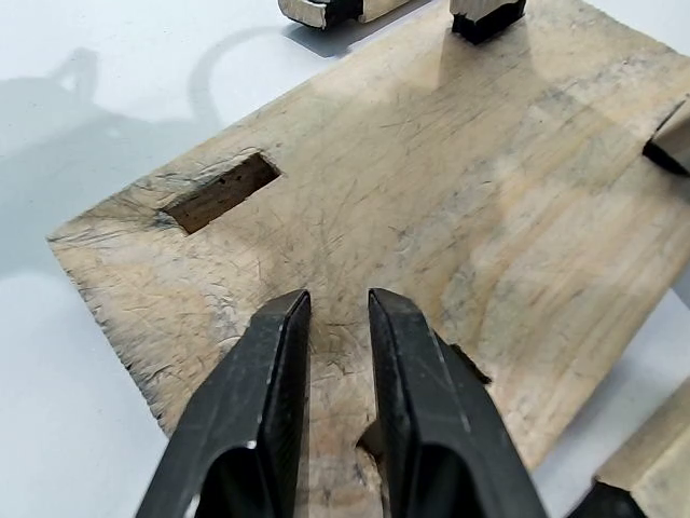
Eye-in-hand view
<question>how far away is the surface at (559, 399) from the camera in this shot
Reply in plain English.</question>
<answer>The estimated depth of the surface at (559, 399) from the camera is 93 mm.</answer>
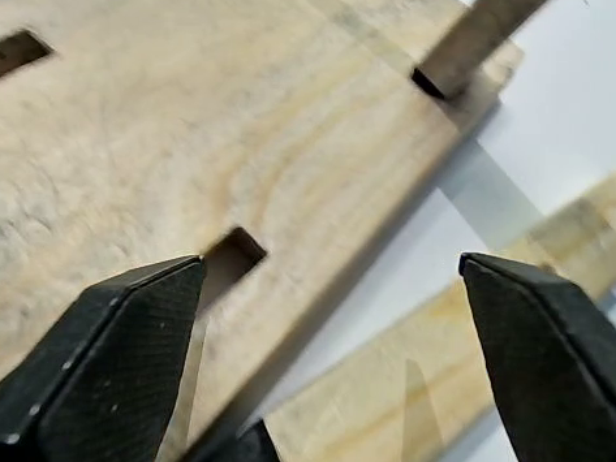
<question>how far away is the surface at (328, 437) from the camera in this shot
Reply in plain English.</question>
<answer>The estimated depth of the surface at (328, 437) from the camera is 105 mm.</answer>
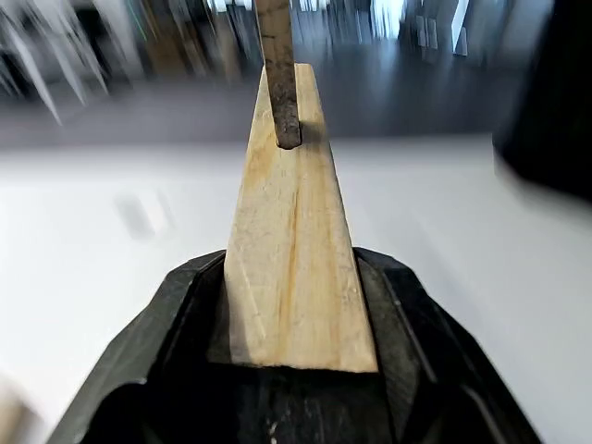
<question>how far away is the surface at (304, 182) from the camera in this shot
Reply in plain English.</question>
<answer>The estimated depth of the surface at (304, 182) from the camera is 103 mm.</answer>
